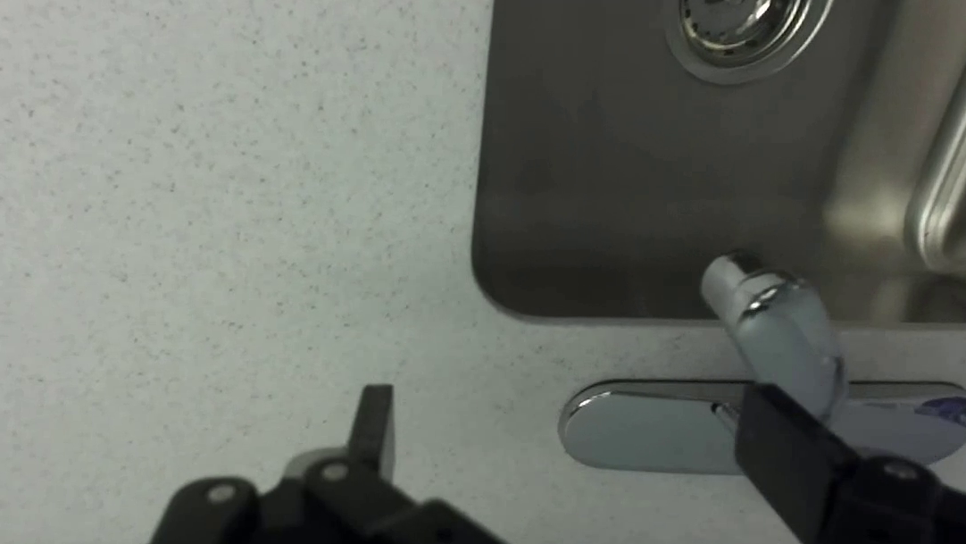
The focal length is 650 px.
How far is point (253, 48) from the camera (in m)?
0.27
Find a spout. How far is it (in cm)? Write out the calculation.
Pixel: (786, 345)
Opposite edges: (743, 360), (825, 309)
Apparent size = sqrt((825 - 743)^2 + (360 - 309)^2) = 97 px
Physical size ≈ 2.6 cm
Depth = focal length * physical size / apparent size = 650 * 2.6 / 97 = 17.4 cm
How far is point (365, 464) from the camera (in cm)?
12.6
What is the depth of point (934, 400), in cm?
38.3
